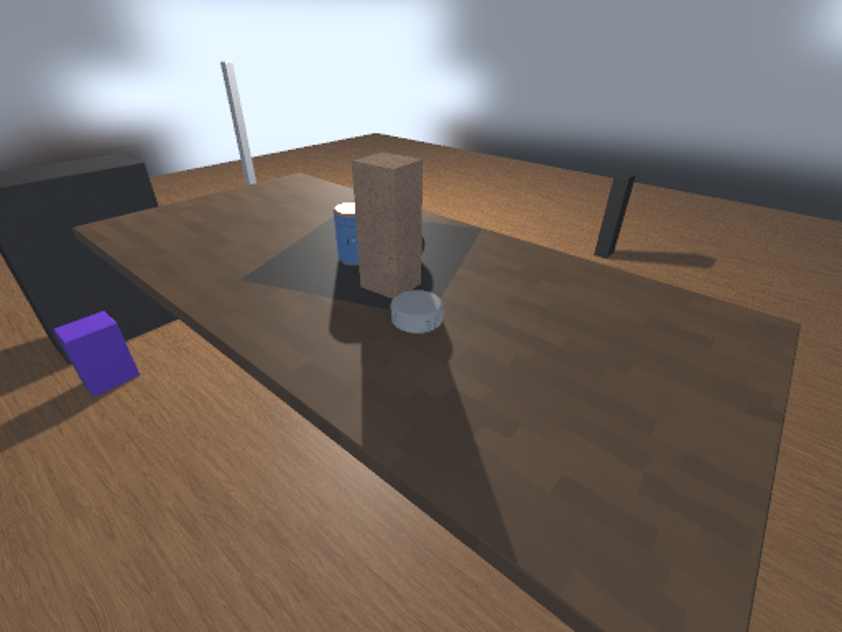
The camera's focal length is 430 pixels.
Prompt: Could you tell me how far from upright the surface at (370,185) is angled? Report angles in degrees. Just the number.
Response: 0

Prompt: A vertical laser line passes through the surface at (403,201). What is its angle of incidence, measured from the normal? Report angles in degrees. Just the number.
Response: 90

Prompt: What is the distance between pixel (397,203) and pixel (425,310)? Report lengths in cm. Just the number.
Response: 17.2

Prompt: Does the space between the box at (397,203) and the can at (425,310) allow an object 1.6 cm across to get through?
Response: yes

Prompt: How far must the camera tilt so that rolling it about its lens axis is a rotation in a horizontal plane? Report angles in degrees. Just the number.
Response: 57

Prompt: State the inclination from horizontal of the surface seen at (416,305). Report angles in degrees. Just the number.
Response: 0

